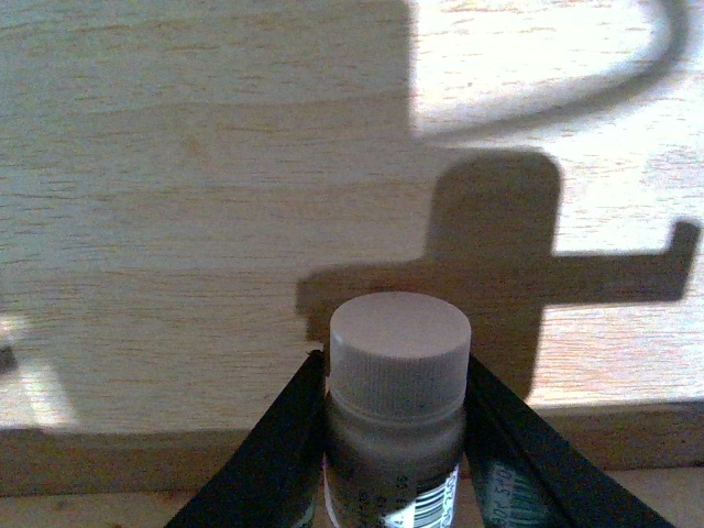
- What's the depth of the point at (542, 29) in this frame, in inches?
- Approx. 3.0 inches.
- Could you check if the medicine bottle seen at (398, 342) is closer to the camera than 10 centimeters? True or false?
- True.
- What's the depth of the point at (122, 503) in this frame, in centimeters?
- Approx. 12.0 centimeters.
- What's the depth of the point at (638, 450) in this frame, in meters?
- Approx. 0.115 meters.
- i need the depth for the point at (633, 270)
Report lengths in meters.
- Approx. 0.094 meters.
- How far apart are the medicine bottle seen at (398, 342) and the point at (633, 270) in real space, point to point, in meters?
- Approx. 0.057 meters.
